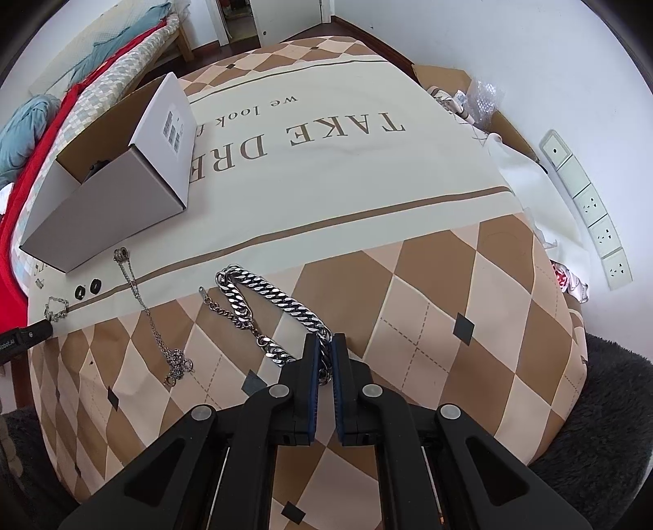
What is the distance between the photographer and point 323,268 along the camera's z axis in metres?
0.144

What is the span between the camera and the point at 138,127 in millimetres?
101

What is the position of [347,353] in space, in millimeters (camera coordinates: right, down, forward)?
(9, 31, 98)

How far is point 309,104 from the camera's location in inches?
7.64

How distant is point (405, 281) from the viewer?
0.139m

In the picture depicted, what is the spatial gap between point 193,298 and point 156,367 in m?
0.055

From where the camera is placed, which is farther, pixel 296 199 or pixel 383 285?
pixel 296 199

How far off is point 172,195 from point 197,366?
11.6 cm

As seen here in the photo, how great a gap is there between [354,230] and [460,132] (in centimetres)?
15.1

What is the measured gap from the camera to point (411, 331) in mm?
130

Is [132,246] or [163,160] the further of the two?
[132,246]

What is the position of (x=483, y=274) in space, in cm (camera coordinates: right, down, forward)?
(10.0, -0.2, 13.6)

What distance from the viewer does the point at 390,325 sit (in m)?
0.132

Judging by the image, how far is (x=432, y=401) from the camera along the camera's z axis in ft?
0.383

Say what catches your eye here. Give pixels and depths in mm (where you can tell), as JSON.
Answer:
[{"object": "heavy silver curb chain", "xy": [265, 287]}, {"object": "cloth-covered table", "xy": [367, 171], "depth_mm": 164}, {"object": "dark fuzzy rug", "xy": [603, 407]}]

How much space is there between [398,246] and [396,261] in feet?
0.033

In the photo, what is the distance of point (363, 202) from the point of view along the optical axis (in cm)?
15.6

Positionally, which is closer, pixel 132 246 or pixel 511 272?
pixel 511 272
